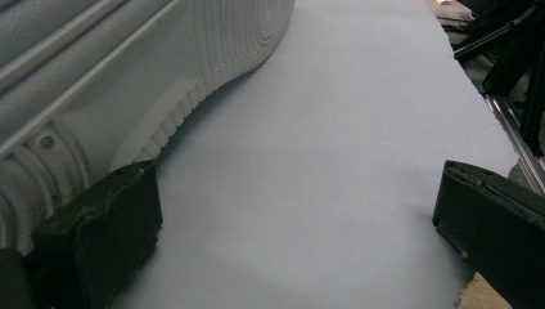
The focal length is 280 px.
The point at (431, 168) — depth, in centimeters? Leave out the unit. 11.2
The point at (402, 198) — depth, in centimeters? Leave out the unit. 10.3
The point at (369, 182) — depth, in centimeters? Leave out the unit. 10.8
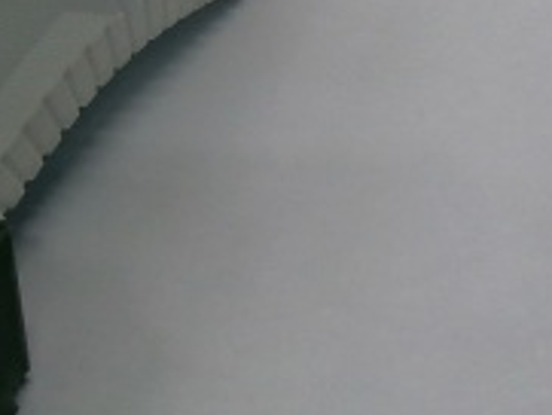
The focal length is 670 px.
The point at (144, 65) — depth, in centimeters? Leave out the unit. 13.9
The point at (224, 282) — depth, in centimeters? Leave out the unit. 10.6
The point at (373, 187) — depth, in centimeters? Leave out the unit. 11.8
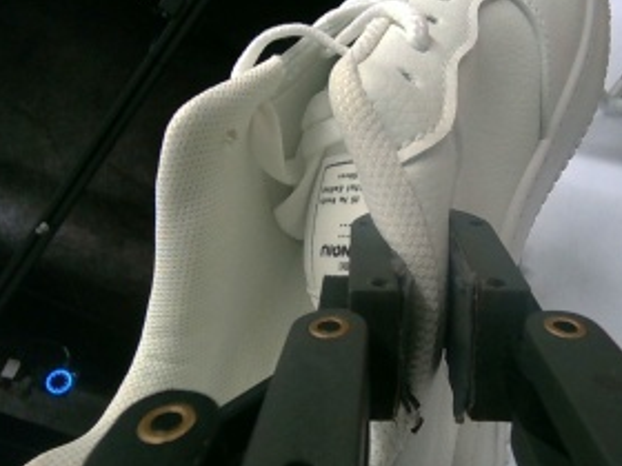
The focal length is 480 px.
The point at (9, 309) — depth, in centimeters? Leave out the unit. 117.9
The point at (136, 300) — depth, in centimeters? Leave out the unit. 123.2
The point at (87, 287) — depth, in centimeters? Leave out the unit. 119.3
